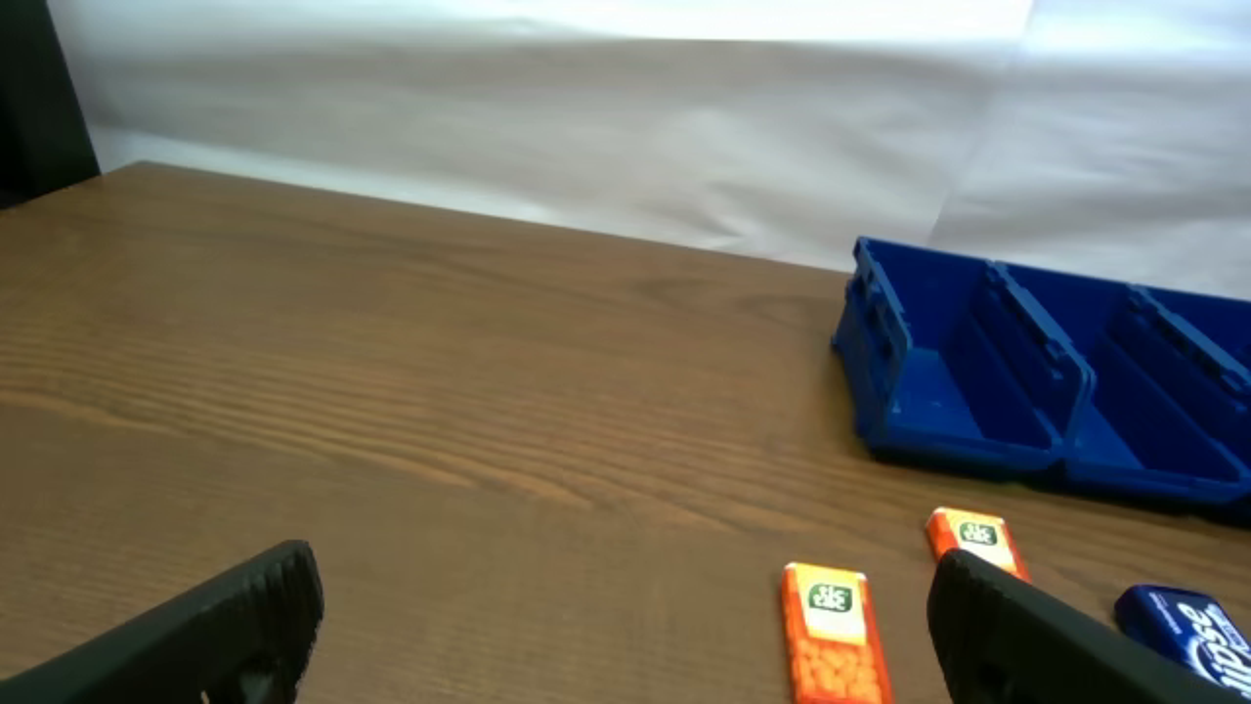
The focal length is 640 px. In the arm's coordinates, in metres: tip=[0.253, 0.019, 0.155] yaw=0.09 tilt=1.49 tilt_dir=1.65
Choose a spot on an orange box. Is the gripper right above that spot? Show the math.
Orange box: at (827, 605)
Going straight down, the gripper lands: below the picture
Gap right in the picture ≈ 0.106 m
Gap up in the picture ≈ 0.120 m
Picture right, in the arm's axes = (cos(yaw), sin(yaw)) = (cos(0.09), sin(0.09)) = (0.996, 0.090)
Picture up, in the arm's axes = (-sin(yaw), cos(yaw)) = (-0.090, 0.996)
Move = gap right × picture right + gap up × picture up = 0.106 × (0.996, 0.090) + 0.120 × (-0.090, 0.996) = (0.095, 0.129) m
New position = tip + move = (0.253, 0.019) + (0.095, 0.129) = (0.348, 0.148) m
Length of the move = √(0.095² + 0.129²) = 0.160 m
Lined up (within 0.02 m)? 0.160 ≥ 0.02, so no
